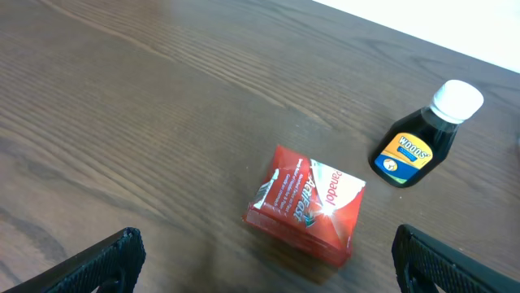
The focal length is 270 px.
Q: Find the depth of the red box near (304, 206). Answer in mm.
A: 204 millimetres or so.
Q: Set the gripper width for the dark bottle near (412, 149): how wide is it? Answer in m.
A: Somewhere near 0.045 metres.
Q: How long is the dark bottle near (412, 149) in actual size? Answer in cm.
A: 11.1 centimetres.
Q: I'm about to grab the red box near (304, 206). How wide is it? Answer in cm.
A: I'd say 7.8 centimetres.
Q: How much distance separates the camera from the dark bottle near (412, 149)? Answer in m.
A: I'd estimate 0.234 metres.
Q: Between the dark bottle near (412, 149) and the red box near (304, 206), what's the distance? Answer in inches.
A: They're about 4.5 inches apart.
